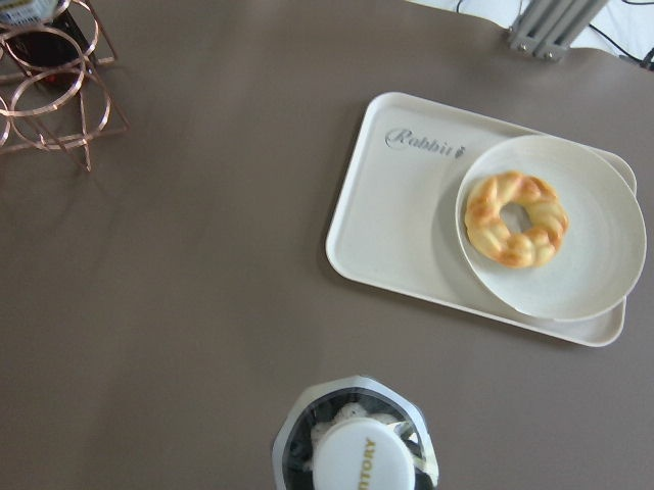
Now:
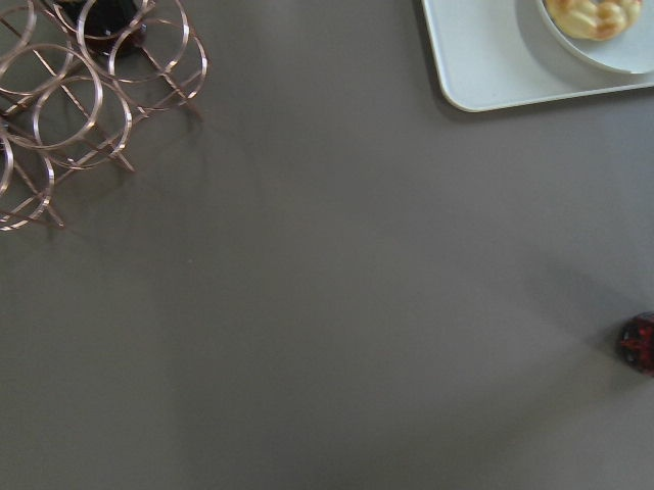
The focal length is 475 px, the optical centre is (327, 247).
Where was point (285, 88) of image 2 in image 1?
[258, 239]
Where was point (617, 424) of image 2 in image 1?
out of view
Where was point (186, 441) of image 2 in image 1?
out of view
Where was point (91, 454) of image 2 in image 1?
out of view
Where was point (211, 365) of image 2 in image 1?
out of view
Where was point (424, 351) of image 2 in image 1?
out of view
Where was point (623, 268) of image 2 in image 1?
out of view
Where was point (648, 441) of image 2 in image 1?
out of view
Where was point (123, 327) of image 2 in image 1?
out of view
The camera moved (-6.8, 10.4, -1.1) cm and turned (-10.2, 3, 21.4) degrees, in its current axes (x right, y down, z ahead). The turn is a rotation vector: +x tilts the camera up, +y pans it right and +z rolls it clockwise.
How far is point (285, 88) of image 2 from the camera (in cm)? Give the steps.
Match in image 1: (258, 239)
Lens distortion: small
With the camera's turn undone = (258, 239) rotated by (10.2, -3, -21.4) degrees = (218, 186)
Disparity in y = 186 − 88 = 98 px
Pixels from centre = 186 − 247 = -61 px
Depth = (focal length × move down − pixels from centre × move ahead) ÷ disparity = (475 × 10.4 − (-61) × (-1.1)) ÷ 98 = (4940 − 67.1) ÷ 98 = 4872.9 ÷ 98 = 49.7 cm
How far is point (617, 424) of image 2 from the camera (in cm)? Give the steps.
Match in image 1: out of view, so can't triangulate
Depth ≈ 45.2 cm
